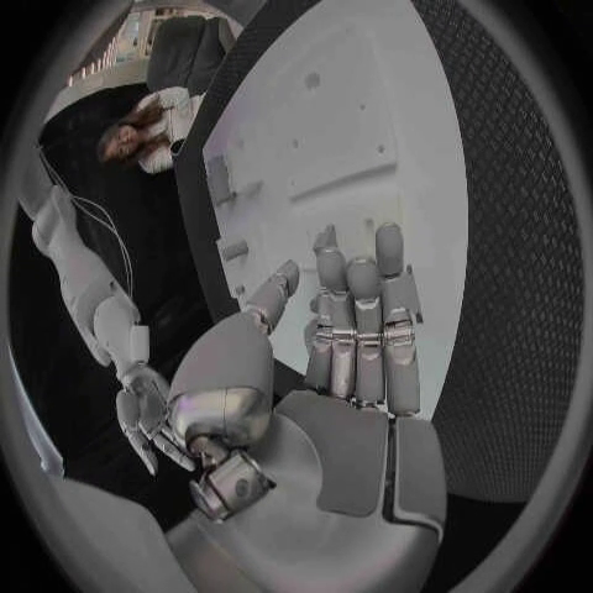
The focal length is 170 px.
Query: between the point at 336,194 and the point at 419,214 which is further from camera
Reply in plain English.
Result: The point at 336,194 is the more distant one.
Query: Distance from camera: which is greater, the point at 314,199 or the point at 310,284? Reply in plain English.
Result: Farther: the point at 310,284
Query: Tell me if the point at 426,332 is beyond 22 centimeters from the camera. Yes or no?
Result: No
